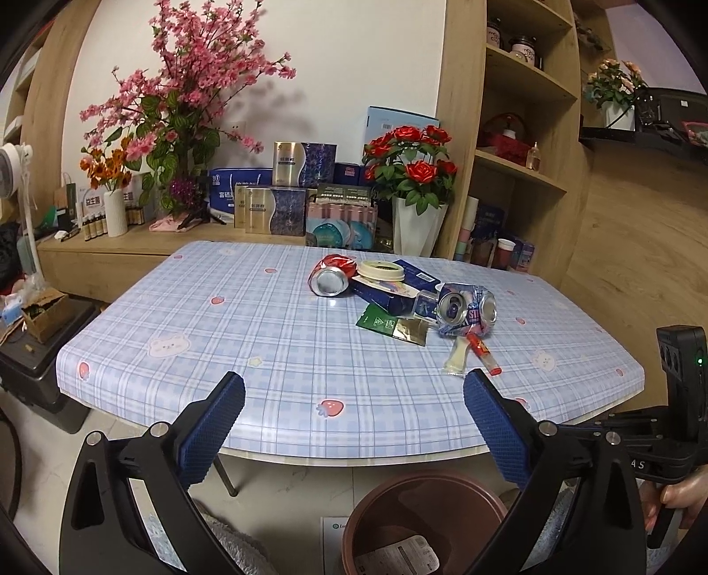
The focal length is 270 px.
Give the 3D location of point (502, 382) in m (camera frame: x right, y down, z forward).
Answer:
(0.221, 0.131, 0.343)

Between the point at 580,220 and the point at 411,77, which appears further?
the point at 411,77

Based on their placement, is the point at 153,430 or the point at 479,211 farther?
the point at 479,211

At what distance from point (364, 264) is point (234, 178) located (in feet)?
2.442

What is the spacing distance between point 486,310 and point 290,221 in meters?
0.705

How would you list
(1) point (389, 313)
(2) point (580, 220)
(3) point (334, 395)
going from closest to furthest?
(3) point (334, 395) → (1) point (389, 313) → (2) point (580, 220)

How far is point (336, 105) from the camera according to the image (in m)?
0.886

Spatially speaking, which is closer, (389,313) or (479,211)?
(389,313)

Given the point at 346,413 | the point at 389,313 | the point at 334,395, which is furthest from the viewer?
the point at 389,313

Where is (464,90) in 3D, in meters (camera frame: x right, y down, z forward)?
(0.358, -0.649, 0.633)

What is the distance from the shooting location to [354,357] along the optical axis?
367mm

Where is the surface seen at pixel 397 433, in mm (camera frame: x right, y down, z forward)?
(49, 152, 266)

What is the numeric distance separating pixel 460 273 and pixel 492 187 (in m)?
0.576

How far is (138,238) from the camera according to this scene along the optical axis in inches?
31.12

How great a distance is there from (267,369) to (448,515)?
45.6 centimetres

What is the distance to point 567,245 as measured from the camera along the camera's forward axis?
2.535 feet

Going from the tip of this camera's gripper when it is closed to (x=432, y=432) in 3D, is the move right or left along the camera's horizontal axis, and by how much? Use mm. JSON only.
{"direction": "right", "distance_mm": 91}

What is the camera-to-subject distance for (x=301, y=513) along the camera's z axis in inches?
20.03

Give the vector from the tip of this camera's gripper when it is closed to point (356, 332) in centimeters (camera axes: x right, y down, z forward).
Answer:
(0.8, 2.5, 28.9)

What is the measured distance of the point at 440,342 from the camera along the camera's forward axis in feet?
1.371

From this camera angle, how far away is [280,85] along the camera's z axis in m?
0.830

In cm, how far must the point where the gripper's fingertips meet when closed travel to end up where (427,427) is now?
20.2

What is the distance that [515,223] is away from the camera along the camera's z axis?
3.315 feet

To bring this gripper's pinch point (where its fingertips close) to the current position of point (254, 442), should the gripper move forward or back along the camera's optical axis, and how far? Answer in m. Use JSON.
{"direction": "forward", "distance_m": 0.110}

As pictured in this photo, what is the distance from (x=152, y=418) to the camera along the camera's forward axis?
23.2 cm

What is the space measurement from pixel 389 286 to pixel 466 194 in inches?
17.71

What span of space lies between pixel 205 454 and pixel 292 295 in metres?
0.435
